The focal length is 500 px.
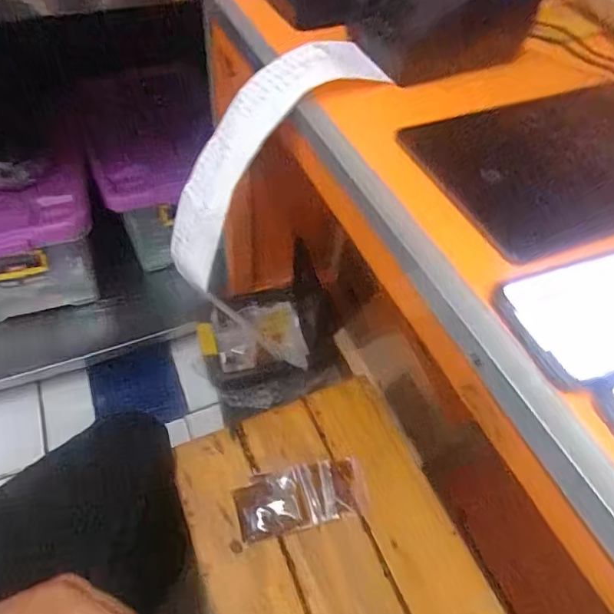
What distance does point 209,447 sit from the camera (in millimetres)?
634

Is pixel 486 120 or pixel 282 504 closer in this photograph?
pixel 486 120

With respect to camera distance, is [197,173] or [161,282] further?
[161,282]

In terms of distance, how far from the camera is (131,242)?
1190 millimetres

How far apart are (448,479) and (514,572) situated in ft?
0.454

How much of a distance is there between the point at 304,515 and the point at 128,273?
2.818 feet

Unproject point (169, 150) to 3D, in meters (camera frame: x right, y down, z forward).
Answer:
(-0.291, -0.331, 1.030)

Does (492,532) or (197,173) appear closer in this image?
(197,173)

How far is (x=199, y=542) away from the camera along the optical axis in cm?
58.0

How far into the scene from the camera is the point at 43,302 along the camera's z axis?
1134 mm

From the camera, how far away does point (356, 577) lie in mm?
566

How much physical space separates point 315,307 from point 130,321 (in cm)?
48.1

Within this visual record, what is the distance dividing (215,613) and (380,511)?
0.695ft

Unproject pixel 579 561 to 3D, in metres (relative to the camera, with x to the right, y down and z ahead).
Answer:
(0.149, 0.139, 0.288)

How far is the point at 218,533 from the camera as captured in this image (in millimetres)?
585

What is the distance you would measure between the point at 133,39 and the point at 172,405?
2.602 ft

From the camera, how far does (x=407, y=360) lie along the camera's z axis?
2.637 ft

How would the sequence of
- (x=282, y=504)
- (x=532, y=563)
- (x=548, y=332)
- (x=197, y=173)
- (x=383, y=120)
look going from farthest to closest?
(x=532, y=563)
(x=282, y=504)
(x=197, y=173)
(x=383, y=120)
(x=548, y=332)

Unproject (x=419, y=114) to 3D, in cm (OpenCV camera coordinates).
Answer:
(10.4, -17.9, 46.2)

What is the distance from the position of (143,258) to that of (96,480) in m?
0.741

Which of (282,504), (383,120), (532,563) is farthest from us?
(532,563)

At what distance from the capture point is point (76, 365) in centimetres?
112.8

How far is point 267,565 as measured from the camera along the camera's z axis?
56.9cm
